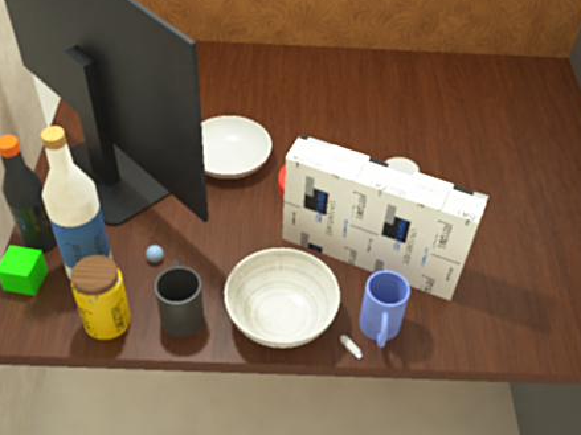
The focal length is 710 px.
How far is pixel (x=162, y=192) to the jar @ (x=101, y=296) (m)? Format: JSON
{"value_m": 0.327}
Estimate the true distance between the monitor @ (x=107, y=72) and pixel (x=24, y=60). (Unit: m) Format: JSON
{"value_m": 0.348}
Tell me the distance between the bowl @ (x=282, y=296) and the bottle @ (x=72, y=204). (Unit: m) Format: JSON
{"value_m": 0.365}
Please give distance of pixel (x=73, y=362) from pixel (x=203, y=314). (Unit: m) Format: JSON
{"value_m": 0.210}
